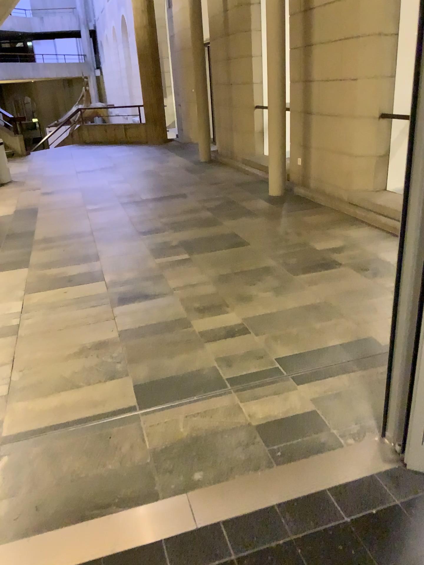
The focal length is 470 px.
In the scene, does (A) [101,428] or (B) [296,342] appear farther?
(B) [296,342]

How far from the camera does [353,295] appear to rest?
3.12 meters

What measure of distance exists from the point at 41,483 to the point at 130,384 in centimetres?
68

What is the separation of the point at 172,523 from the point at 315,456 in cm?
61

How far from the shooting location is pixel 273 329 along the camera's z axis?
2816 mm

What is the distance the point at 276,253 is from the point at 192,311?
1.20 meters

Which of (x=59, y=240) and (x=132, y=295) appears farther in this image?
(x=59, y=240)

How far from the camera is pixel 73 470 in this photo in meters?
1.87

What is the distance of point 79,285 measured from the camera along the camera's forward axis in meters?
3.66

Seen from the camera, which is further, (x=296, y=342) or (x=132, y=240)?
(x=132, y=240)

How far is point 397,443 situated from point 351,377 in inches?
19.8

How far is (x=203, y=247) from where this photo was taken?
4.28 meters

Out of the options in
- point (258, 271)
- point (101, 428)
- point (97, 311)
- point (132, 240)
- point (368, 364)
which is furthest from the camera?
point (132, 240)

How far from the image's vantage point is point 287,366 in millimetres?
2445

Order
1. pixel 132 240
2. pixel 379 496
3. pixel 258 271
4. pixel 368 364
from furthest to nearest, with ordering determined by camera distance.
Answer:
pixel 132 240 > pixel 258 271 > pixel 368 364 > pixel 379 496

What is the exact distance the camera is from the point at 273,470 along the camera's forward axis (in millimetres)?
1796

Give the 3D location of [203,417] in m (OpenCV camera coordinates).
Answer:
(-0.04, 0.63, 2.12)

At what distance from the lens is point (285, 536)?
5.04 ft

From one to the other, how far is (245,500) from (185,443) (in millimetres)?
383

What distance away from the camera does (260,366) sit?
2.46m

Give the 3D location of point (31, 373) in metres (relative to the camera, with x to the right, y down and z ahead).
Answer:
(-0.98, 0.52, 2.55)

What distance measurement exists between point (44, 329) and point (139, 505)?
163 cm

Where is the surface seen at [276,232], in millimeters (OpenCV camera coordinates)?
(634, -435, 4582)
